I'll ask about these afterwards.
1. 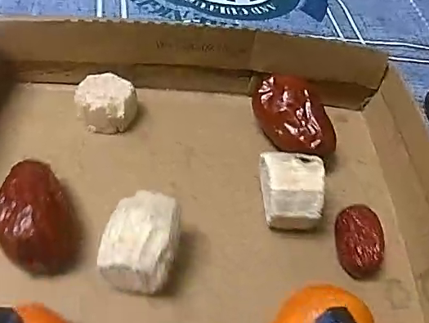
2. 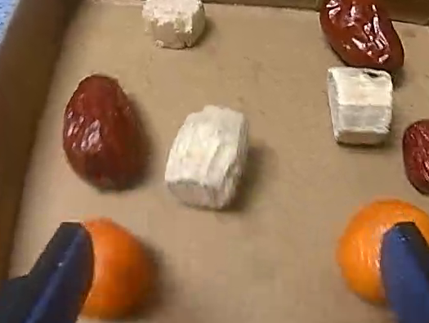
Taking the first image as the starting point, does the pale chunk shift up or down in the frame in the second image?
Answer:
up
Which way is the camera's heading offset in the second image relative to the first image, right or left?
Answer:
left
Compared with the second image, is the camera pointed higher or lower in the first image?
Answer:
higher
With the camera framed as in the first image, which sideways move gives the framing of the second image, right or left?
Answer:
left
